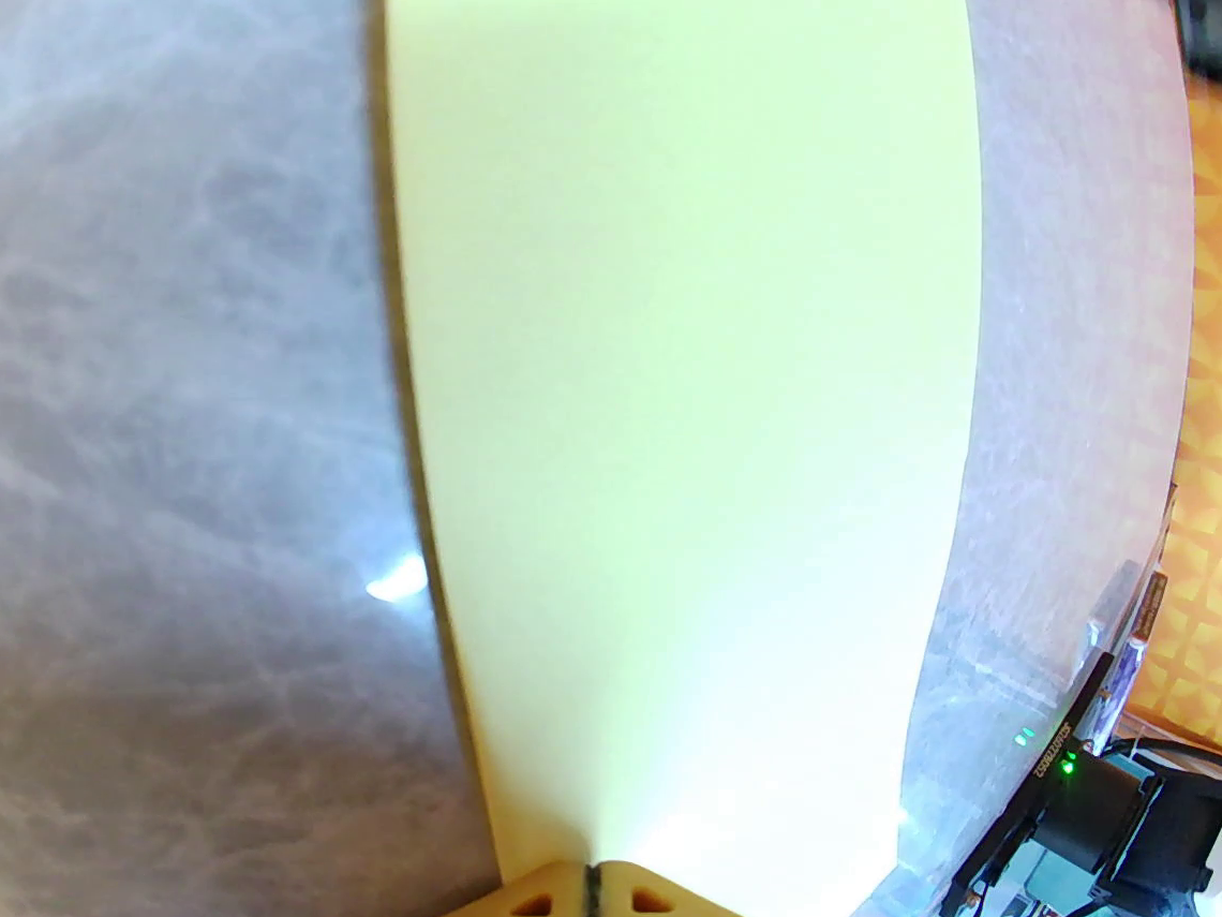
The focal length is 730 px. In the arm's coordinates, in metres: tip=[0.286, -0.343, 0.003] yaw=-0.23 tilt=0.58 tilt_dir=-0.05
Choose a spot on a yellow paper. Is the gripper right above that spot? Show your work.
Yellow paper: pixel (689, 182)
Spot straight below the gripper: (528, 856)
Gap right in the image ≈ 0.014 m
Gap up in the image ≈ 0.083 m
Image right, in the arm's axes = (cos(yaw), sin(yaw)) = (cos(-0.23), sin(-0.23)) = (0.974, -0.228)
Image up, in the arm's axes = (-sin(yaw), cos(yaw)) = (0.228, 0.974)
Move = gap right * image right + gap up * image up = 0.014 * (0.974, -0.228) + 0.083 * (0.228, 0.974) = (0.033, 0.078) m
New position = tip + move = (0.286, -0.343) + (0.033, 0.078) = (0.319, -0.265) m
Distance to move = sqrt(0.033^2 + 0.078^2) = 0.085 m
Lined up (within 0.02 m)? 0.085 >= 0.02, so no
